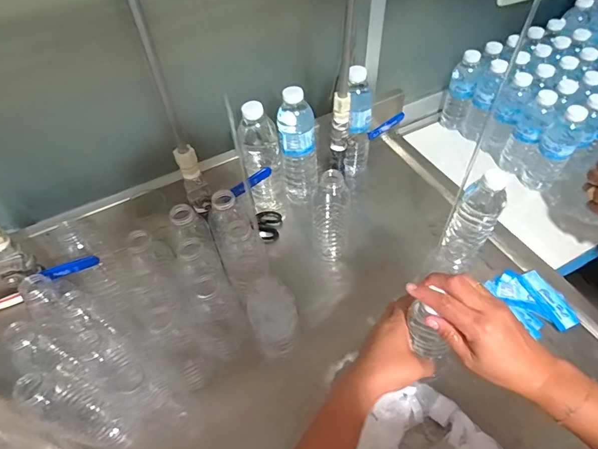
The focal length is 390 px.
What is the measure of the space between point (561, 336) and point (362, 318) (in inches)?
11.04

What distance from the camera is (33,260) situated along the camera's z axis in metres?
0.525

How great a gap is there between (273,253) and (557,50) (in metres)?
0.716

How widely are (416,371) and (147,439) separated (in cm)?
34.8

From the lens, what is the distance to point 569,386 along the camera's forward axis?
353 mm

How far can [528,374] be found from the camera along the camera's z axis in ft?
1.185

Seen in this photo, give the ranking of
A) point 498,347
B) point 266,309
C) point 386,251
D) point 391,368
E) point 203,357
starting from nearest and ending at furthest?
point 498,347 < point 391,368 < point 266,309 < point 203,357 < point 386,251

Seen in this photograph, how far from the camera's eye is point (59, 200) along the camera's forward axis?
68.5 centimetres

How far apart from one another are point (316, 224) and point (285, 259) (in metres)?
0.088

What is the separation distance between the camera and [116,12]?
0.662 metres

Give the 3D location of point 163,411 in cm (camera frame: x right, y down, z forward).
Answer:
(-17.7, 24.4, 50.7)

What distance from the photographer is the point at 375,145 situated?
2.639ft

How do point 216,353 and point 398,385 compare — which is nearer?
point 398,385

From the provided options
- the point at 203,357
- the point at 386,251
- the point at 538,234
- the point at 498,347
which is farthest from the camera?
the point at 538,234

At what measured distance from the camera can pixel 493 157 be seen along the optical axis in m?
0.817

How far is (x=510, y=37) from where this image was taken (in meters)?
0.802

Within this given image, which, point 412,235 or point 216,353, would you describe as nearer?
point 216,353

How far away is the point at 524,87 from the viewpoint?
0.714 metres

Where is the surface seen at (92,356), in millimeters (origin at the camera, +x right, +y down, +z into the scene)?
(-211, 135, 398)

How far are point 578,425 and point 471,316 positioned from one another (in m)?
0.128

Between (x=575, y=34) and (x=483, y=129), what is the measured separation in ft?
0.898

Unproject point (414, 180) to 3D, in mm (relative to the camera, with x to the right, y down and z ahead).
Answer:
(227, -87, 754)

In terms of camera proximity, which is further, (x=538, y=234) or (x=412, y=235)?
(x=538, y=234)
